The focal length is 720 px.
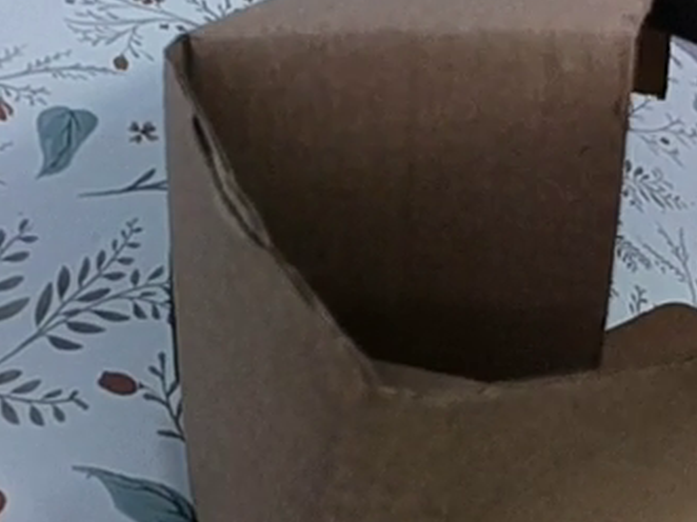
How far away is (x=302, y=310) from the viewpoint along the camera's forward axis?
0.197 ft

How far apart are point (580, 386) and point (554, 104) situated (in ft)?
0.10

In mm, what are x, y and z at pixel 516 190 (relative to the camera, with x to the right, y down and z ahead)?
(19, -8, 78)

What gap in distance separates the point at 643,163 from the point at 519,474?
0.32 m

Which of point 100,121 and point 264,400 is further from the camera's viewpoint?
point 100,121

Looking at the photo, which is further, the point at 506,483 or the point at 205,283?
the point at 205,283

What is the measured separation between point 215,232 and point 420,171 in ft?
0.08

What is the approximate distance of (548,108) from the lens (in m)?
0.07

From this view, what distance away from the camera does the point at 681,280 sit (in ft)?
0.94

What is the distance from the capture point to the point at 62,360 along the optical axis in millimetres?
164

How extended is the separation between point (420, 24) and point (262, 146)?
0.085 ft

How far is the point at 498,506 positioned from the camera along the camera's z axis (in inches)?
2.64

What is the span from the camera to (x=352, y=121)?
8.4 cm

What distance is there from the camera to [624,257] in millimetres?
281

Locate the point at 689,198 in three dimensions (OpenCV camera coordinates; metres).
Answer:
(0.174, -0.033, 0.339)

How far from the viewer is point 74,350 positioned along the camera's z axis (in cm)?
16.8

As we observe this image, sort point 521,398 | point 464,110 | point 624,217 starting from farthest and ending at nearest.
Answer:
1. point 624,217
2. point 464,110
3. point 521,398

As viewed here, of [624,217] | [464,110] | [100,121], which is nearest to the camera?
[464,110]

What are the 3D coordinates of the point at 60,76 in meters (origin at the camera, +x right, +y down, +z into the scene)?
(-0.099, -0.064, 0.228)

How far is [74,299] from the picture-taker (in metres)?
0.18

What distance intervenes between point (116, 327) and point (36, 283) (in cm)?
2.5

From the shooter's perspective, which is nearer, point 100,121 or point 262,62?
point 262,62

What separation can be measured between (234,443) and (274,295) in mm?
30
